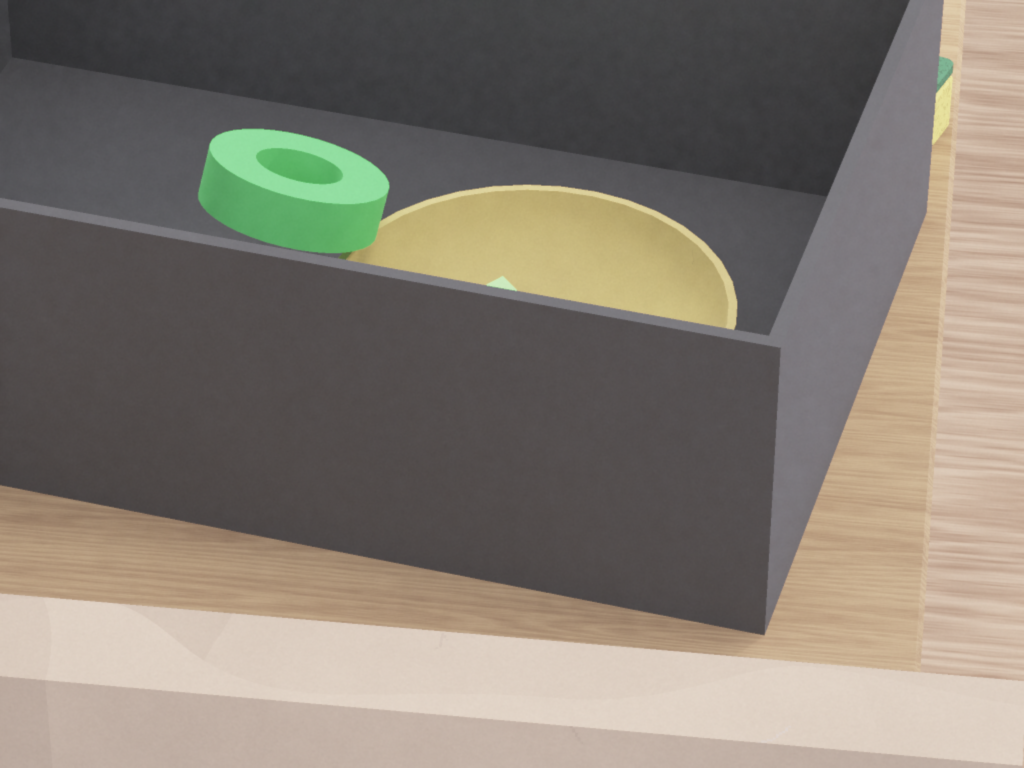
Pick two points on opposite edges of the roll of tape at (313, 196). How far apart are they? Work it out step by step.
True size ≈ 6.4 cm
Edges: (204, 169), (381, 213)
Apparent size = √((381 − 204)² + (213 − 169)²) = 182 px
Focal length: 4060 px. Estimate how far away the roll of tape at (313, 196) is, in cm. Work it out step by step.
Distance = focal length × true size / apparent size = 4060 × 6.4 / 182 = 142.8 cm
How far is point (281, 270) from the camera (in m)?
1.327
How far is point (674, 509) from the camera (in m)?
1.338
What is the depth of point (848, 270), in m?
1.393
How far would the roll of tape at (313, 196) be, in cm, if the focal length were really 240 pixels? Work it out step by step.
Distance = focal length × true size / apparent size = 240 × 6.4 / 182 = 8.4 cm
